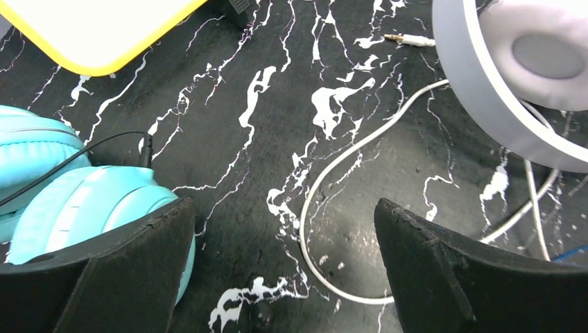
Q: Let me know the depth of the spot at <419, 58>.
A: About 22.5 cm from the camera.
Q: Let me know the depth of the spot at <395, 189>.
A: About 20.0 cm from the camera.
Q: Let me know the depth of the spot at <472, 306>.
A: About 7.0 cm from the camera.
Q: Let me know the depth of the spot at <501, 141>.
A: About 18.4 cm from the camera.
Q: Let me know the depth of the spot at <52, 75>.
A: About 22.6 cm from the camera.
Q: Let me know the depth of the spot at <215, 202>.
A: About 20.0 cm from the camera.
